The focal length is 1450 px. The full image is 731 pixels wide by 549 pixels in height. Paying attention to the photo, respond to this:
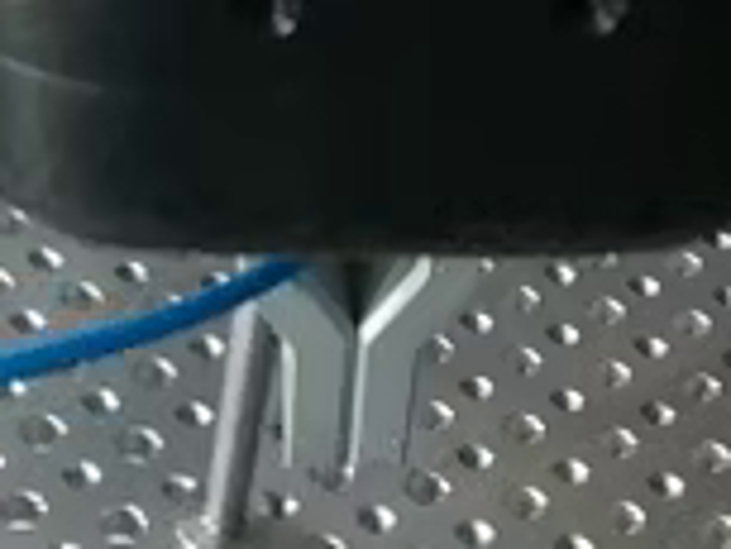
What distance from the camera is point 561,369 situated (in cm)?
32.7

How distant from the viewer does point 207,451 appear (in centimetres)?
29.5

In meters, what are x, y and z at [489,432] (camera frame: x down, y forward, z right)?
(0.034, 0.311, 0.026)

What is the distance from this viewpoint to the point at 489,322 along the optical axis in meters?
0.336

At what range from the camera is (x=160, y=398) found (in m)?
0.302

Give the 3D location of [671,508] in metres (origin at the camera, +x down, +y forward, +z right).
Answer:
(0.048, 0.304, 0.063)

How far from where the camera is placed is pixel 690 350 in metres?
0.338

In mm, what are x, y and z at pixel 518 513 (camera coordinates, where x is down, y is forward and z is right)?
(49, 302, 31)

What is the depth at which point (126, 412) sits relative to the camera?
298 millimetres

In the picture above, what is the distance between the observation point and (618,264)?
35.6 centimetres

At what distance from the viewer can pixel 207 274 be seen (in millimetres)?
330

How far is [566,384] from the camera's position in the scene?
1.065ft
